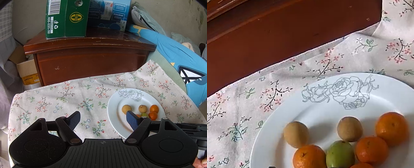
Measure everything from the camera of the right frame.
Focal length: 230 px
- Hey, which is nearer the camera, the white plate located at x=413, y=101 or the spot at x=249, y=3? Tell me briefly.
- The white plate located at x=413, y=101, it seems.
- Is distance camera to the spot at x=284, y=156 smaller than 20 inches?
- Yes
- How far from the camera would you say the spot at x=362, y=106 is? Tell me briefly.
- Looks like 10.5 inches.
- need distance the spot at x=257, y=104 to the white plate located at x=413, y=101
Answer in a sentence.
- That's roughly 8.7 inches.
- What's the distance from my viewpoint to the spot at x=273, y=146? Tell me briefly.
- About 10.3 inches.
- Between the spot at x=240, y=77 and the spot at x=257, y=104, which is further from where the shot was taken? Answer in a sentence.
- I'd go with the spot at x=240, y=77.
- What's the camera depth reading for the spot at x=274, y=55? Answer in a sentence.
- The camera is 15.3 inches from the spot at x=274, y=55.
